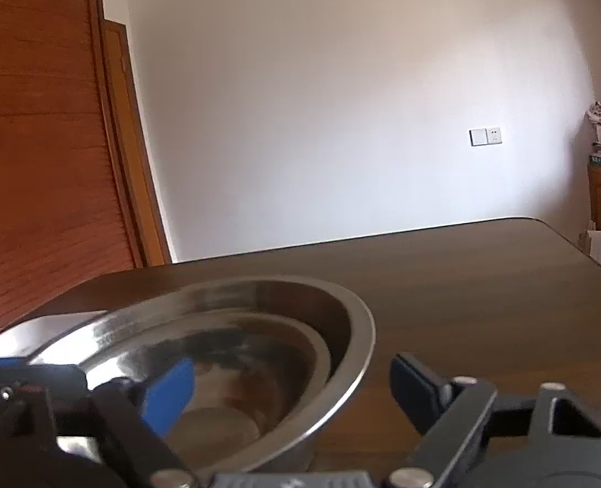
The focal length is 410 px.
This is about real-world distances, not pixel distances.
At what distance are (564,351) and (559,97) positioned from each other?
6.767ft

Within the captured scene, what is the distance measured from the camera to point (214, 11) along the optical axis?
2.02 metres

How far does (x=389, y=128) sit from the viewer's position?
196.0 centimetres

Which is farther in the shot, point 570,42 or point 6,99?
point 570,42

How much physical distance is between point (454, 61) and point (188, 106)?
58.26 inches

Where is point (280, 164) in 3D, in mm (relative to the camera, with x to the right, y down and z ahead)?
(-108, -427, 2155)

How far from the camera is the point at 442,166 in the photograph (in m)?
1.93

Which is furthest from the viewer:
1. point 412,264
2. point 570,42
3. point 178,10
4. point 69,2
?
point 178,10

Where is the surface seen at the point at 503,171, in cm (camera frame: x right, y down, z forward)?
(102.1, -37.5, 185.1)

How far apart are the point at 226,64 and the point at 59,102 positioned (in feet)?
3.97

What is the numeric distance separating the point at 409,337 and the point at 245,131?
2.07 metres

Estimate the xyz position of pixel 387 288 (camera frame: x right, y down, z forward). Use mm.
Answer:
(69, 35, 317)

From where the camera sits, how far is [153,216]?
228.6 cm

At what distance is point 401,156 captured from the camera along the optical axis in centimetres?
197.9

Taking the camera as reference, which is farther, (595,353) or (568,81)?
(568,81)

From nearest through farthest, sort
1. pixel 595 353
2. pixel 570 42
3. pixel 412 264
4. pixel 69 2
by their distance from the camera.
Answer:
1. pixel 595 353
2. pixel 412 264
3. pixel 69 2
4. pixel 570 42

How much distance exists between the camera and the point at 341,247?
46.0 centimetres

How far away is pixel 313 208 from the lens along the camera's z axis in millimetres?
2170

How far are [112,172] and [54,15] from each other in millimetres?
619

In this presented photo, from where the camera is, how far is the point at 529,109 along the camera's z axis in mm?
1730

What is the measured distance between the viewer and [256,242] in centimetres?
231.0

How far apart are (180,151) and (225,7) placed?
89.6cm

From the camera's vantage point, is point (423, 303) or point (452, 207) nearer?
point (423, 303)
